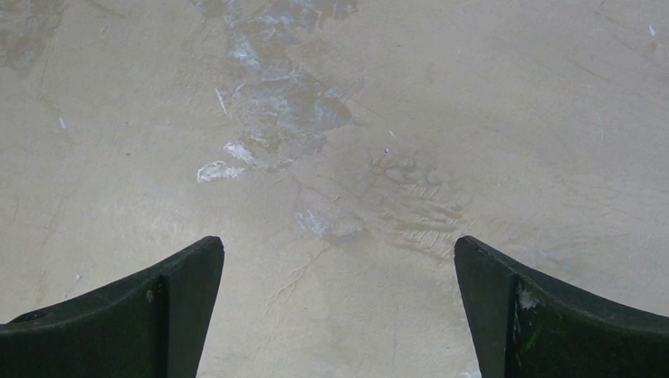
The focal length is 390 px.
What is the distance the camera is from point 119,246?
0.269 metres

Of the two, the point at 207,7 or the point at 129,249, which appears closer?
the point at 129,249

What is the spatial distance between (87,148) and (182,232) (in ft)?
0.303

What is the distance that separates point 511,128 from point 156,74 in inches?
10.12

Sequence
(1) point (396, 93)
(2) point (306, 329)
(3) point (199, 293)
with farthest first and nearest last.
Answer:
(1) point (396, 93), (2) point (306, 329), (3) point (199, 293)

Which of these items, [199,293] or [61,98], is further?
[61,98]

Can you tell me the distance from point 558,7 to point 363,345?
28.2 cm

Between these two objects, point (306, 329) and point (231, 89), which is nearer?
point (306, 329)

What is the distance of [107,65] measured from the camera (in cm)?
28.7

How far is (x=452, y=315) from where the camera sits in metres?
0.258

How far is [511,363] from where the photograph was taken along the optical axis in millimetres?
98

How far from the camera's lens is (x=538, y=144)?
27.3 cm

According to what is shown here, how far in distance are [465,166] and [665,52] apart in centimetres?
17.3

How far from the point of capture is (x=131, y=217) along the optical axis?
0.272m

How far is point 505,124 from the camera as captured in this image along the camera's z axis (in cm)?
27.6

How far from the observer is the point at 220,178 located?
274 millimetres

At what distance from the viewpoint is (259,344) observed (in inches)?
10.16

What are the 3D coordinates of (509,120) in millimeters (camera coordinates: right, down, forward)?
(124, -48, 276)

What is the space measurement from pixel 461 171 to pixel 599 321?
0.212 meters

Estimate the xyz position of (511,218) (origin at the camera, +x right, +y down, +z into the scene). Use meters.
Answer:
(0.122, 0.020, 0.266)

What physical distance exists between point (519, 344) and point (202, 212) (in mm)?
225

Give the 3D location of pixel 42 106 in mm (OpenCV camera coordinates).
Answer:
(-210, -59, 284)

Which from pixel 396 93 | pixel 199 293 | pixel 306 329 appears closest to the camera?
pixel 199 293
